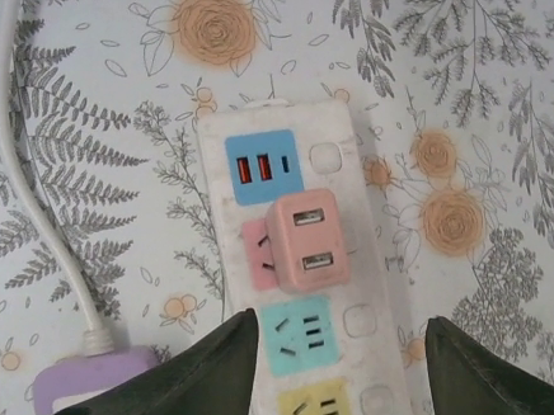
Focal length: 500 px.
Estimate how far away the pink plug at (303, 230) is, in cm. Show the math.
Physical size ~ 3.9 cm
Edges: (296, 193), (316, 289)
Size in pixels = sqrt((316 - 296)**2 + (289 - 193)**2) = 98 px
Depth = focal length * physical size / size in pixels = 500 * 3.9 / 98 = 19.9 cm
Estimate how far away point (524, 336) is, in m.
0.30
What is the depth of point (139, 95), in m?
0.26
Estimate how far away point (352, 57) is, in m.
0.29
